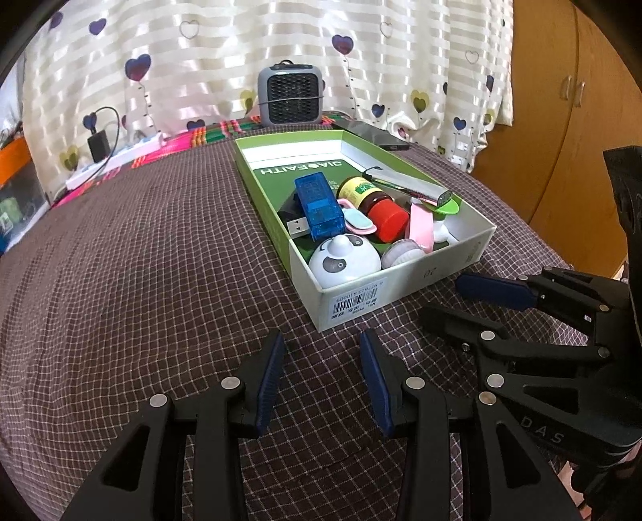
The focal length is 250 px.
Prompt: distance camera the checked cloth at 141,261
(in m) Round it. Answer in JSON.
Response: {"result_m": 0.16}

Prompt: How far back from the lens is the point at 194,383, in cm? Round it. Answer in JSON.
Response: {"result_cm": 10}

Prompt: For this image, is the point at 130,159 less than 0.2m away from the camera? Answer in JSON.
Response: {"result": false}

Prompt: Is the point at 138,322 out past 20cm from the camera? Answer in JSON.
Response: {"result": false}

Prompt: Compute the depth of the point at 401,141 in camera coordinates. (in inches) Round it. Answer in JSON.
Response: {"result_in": 14}

